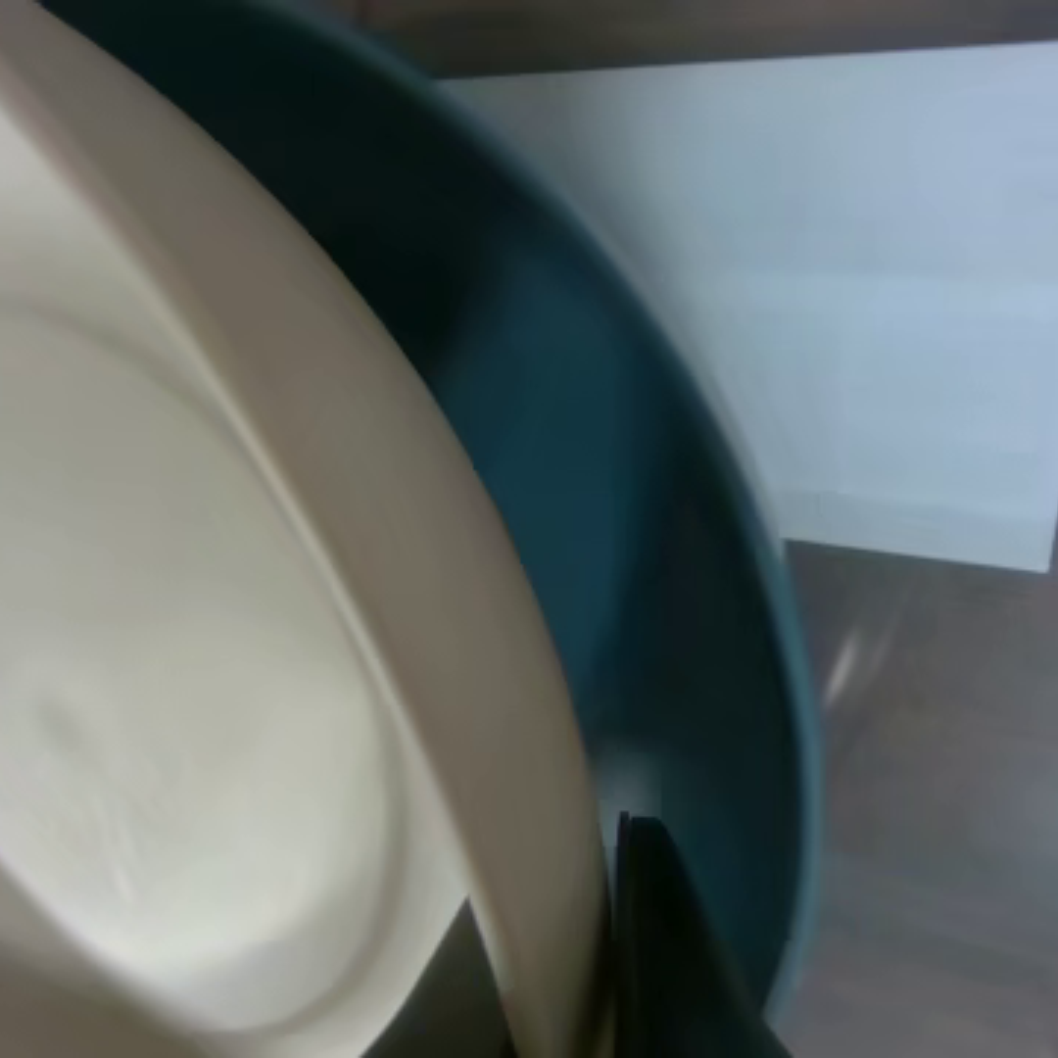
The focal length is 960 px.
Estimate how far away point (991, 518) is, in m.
0.144
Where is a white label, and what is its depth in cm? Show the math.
Position in the image: (862, 295)
Edges: (791, 60), (820, 541)
Span in pixels = sqrt((820 - 791)^2 + (541 - 60)^2) = 482 px
True span ≈ 7.2 cm
Depth = focal length * true span / span in pixels = 960 * 7.2 / 482 = 14.3 cm
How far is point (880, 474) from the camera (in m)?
0.149
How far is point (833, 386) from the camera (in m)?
0.147
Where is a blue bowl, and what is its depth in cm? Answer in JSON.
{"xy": [721, 677], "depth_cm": 17.2}
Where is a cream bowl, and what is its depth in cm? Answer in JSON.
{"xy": [72, 592], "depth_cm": 13.3}
